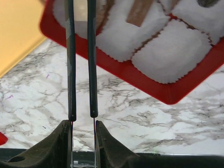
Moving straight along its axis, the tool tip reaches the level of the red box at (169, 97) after 0.080 meters.
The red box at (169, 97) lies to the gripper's right.
